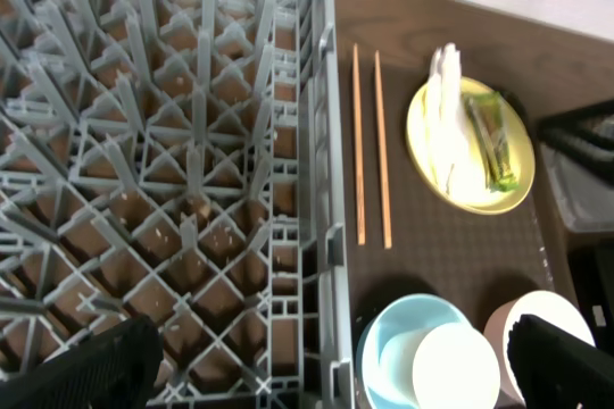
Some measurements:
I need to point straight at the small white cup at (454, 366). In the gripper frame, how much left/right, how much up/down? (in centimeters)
It's 9.7 centimeters right and 16.6 centimeters down in the gripper's frame.
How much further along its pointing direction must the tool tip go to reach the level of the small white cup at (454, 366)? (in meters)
Something like 0.130 meters.
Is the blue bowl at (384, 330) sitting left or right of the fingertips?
right
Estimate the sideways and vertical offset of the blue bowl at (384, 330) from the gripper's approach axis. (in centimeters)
The sideways and vertical offset from the gripper's axis to the blue bowl at (384, 330) is 4.9 centimeters right and 17.0 centimeters down.
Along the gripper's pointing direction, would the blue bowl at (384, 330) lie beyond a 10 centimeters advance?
Yes
